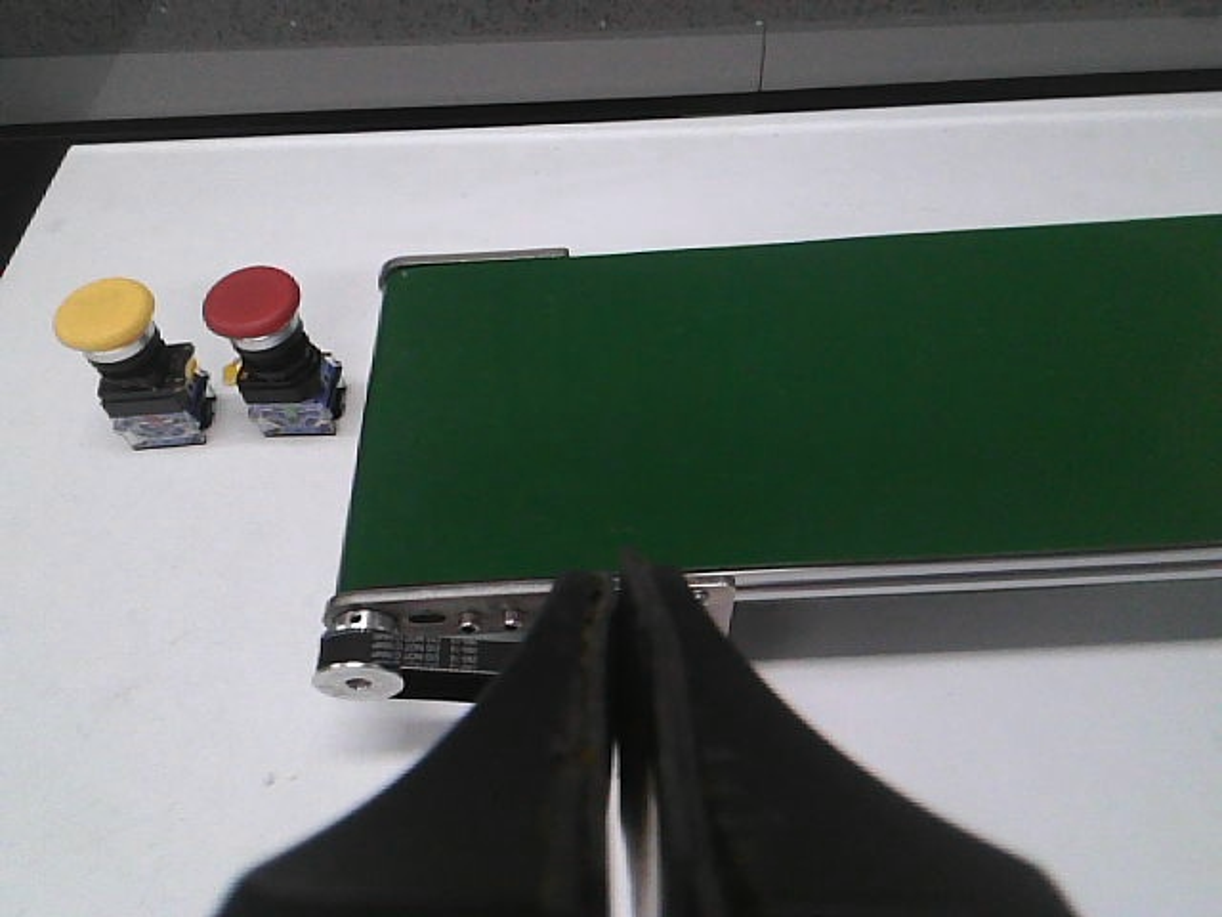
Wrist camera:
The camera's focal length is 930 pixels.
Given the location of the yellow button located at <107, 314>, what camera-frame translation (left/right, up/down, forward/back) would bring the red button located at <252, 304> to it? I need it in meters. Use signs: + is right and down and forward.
[-0.057, 0.004, -0.001]
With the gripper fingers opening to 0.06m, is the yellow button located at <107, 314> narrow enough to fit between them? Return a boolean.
true
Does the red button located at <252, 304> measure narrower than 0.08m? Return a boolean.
true
